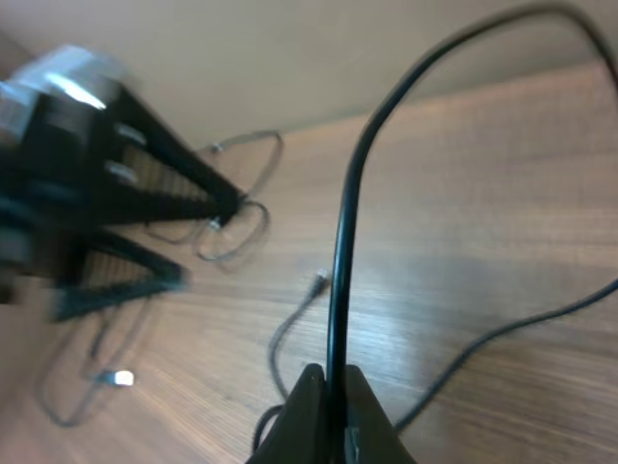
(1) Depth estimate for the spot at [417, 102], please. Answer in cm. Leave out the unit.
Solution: 43.2
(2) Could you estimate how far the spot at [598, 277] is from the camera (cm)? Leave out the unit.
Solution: 22.6
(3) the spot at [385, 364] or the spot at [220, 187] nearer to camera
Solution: spot at [220, 187]
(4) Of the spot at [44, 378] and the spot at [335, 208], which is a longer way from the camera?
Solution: spot at [44, 378]
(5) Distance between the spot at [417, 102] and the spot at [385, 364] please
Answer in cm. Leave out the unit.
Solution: 27.7
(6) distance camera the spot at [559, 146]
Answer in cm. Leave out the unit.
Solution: 28.9
